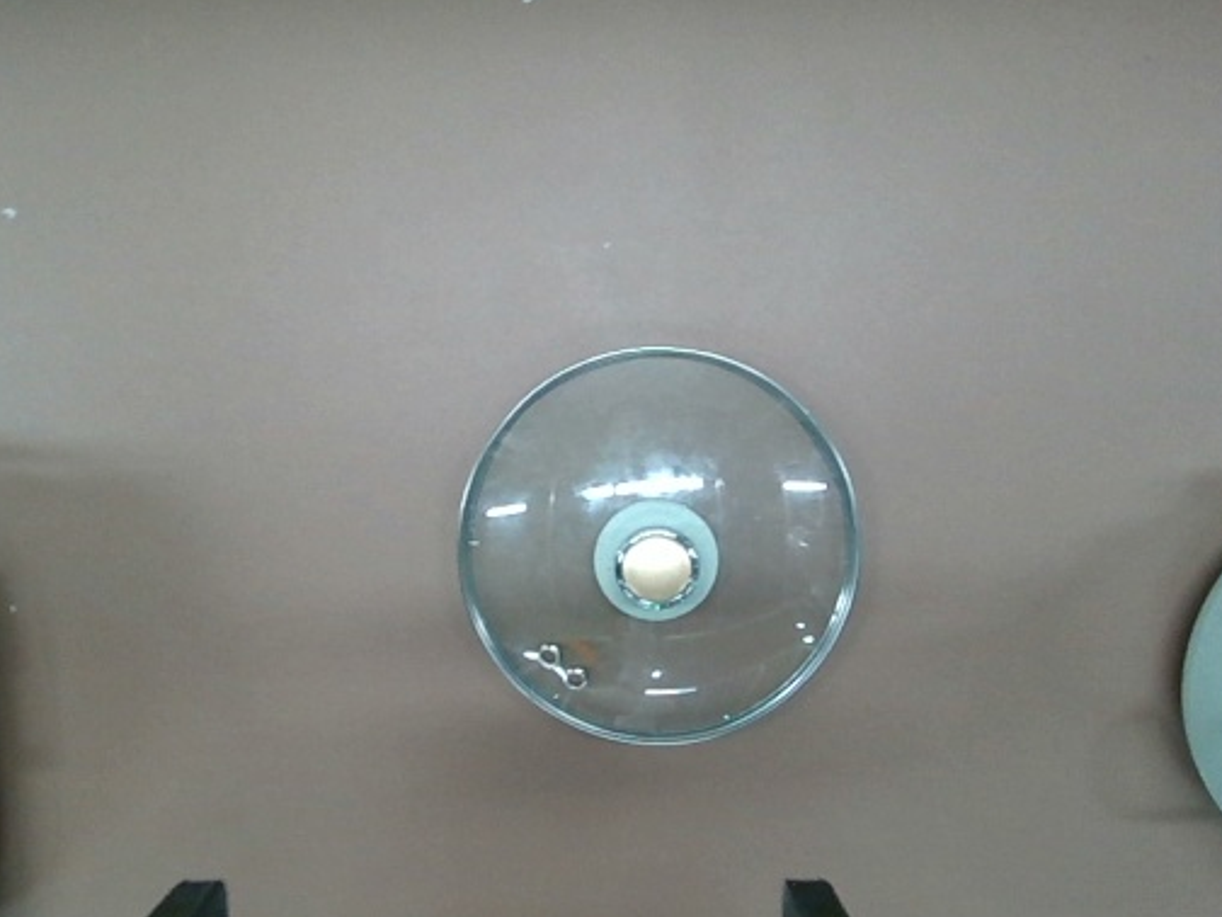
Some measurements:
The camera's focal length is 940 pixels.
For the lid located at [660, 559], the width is 9.3 in.
